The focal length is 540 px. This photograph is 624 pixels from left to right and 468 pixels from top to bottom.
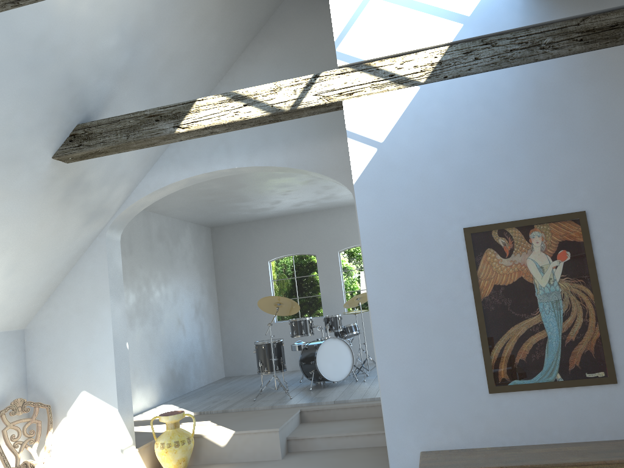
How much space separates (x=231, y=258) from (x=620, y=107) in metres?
8.20

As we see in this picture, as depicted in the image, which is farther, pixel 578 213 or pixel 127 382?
pixel 127 382

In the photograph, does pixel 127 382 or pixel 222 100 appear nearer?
pixel 222 100

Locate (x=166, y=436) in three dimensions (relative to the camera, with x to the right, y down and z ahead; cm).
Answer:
(-149, 207, 553)

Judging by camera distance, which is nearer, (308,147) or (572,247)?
(572,247)

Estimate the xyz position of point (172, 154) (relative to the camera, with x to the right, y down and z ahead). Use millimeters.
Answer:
(-1400, -800, 5434)

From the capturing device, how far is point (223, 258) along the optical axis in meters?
10.7

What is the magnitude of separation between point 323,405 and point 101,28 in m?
4.79

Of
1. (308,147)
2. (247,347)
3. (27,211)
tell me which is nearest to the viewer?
(27,211)

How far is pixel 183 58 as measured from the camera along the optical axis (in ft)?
15.5

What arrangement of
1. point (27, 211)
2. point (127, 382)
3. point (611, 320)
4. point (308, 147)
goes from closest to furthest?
point (611, 320)
point (27, 211)
point (308, 147)
point (127, 382)

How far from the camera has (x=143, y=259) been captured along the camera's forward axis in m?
8.14

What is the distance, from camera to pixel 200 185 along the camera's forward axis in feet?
23.7

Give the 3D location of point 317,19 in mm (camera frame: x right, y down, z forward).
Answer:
(56, -2071, 5225)

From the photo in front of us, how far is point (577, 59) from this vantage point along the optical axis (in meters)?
3.44

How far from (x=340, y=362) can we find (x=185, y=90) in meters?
4.49

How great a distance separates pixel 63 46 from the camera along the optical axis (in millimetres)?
3655

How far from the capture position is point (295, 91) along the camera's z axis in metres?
3.87

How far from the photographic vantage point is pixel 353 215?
1021 centimetres

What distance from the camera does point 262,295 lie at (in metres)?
10.5

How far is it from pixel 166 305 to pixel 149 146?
482 cm

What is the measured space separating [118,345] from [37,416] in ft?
3.64

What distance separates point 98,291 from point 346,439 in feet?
9.85
